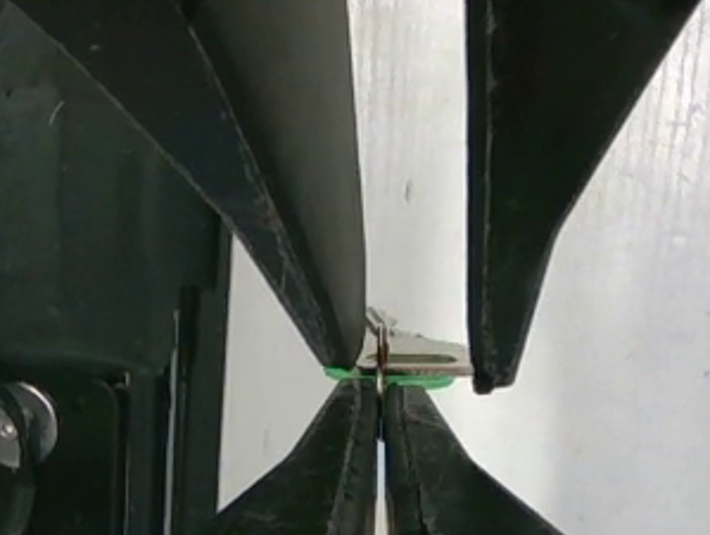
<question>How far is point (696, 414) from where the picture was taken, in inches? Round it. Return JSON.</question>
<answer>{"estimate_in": 11}</answer>
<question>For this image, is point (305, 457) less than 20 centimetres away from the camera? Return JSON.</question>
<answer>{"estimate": true}</answer>
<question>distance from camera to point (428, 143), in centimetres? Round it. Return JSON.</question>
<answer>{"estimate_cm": 30}</answer>
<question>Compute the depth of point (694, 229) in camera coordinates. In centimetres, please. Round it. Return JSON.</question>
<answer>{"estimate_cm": 28}</answer>
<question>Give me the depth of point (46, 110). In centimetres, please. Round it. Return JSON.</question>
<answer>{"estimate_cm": 32}</answer>
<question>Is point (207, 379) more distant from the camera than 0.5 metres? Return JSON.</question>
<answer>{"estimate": false}</answer>
